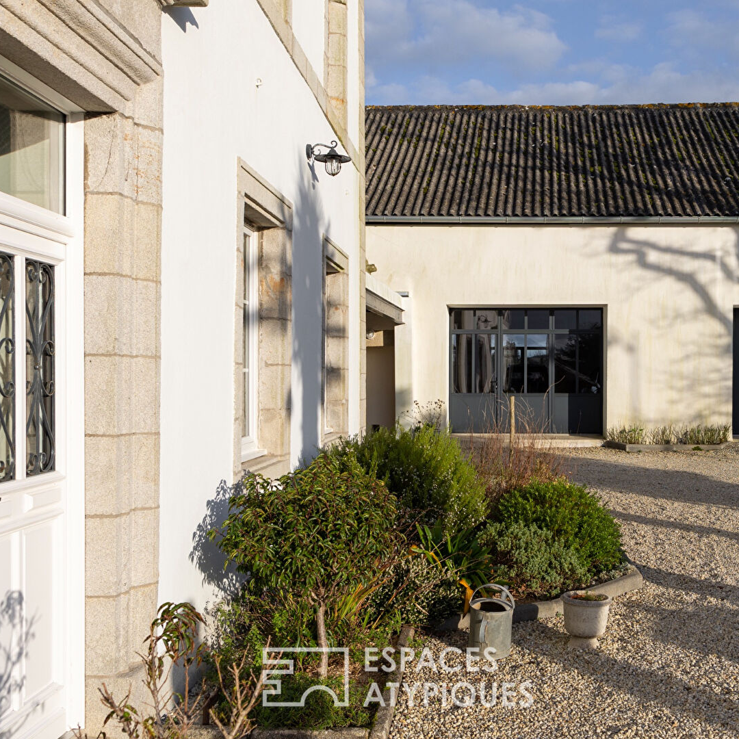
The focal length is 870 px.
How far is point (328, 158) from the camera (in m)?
6.977
